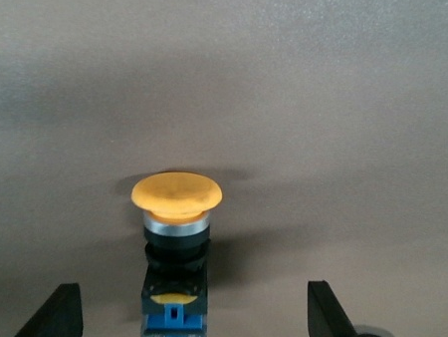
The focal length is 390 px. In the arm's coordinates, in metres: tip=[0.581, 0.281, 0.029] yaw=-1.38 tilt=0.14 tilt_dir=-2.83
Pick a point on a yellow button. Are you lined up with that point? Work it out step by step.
Yellow button: pixel (179, 192)
Where the gripper would land: (195, 288)
Offset right in the picture ~ -0.006 m
Offset up in the picture ~ 0.040 m
Picture right, in the arm's axes = (cos(yaw), sin(yaw)) = (cos(-1.38), sin(-1.38)) = (0.190, -0.982)
Picture up, in the arm's axes = (-sin(yaw), cos(yaw)) = (0.982, 0.190)
Move = offset right * picture right + offset up * picture up = -0.006 * (0.190, -0.982) + 0.040 * (0.982, 0.190) = (0.038, 0.013) m
Target = tip + move = (0.581, 0.281) + (0.038, 0.013) = (0.619, 0.294) m
Distance to move = sqrt(0.038**2 + 0.013**2) = 0.040 m
Lined up (within 0.02 m)? 0.040 >= 0.02, so no
